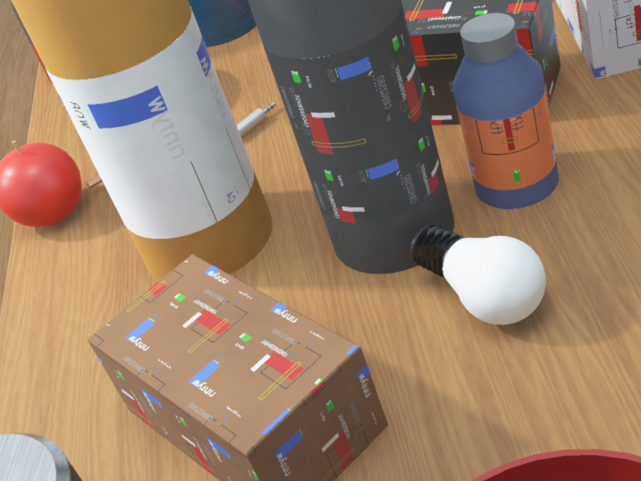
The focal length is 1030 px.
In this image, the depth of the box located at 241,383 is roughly 0.49m.
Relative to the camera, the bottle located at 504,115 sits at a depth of 0.58m.
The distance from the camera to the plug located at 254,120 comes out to 0.76m.
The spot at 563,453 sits 0.42m from the camera.
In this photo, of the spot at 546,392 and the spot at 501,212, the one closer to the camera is the spot at 546,392.
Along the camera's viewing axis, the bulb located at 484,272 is 0.52m out.
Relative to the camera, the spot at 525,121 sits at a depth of 0.58m.
